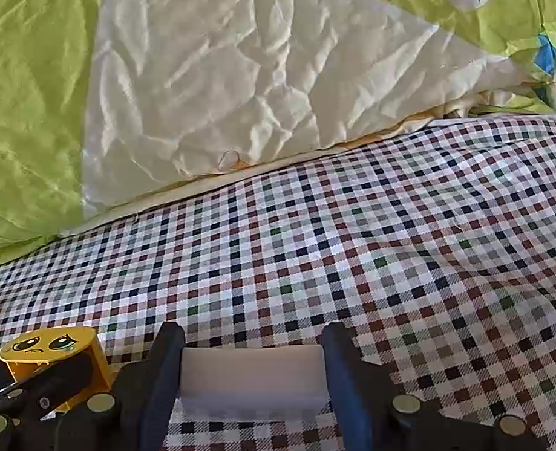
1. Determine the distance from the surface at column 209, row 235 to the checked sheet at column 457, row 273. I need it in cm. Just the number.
16.5
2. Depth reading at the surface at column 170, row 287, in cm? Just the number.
22.5
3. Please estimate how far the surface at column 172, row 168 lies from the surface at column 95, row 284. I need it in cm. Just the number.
10.4
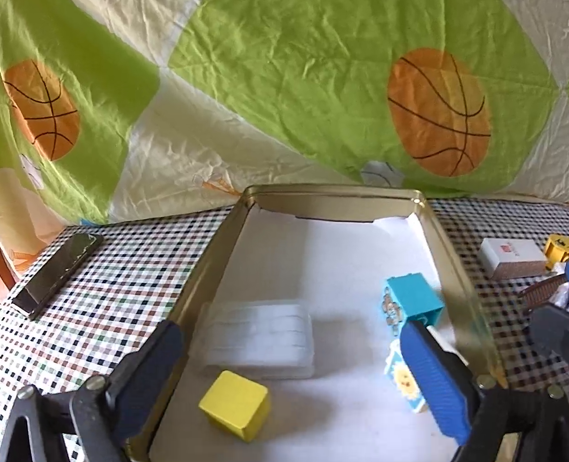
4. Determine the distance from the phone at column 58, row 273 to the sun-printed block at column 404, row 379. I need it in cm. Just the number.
38.2
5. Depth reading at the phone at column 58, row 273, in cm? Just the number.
26.9
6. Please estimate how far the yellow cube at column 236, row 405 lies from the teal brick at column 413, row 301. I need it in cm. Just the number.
13.2
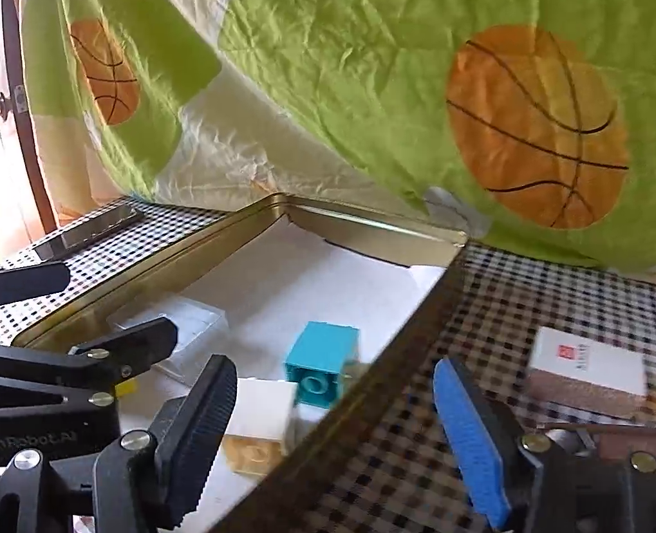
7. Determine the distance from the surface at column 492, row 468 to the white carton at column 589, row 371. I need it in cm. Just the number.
16.8
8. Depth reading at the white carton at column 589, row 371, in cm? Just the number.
19.0
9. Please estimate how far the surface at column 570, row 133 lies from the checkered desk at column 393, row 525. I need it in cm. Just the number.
28.6
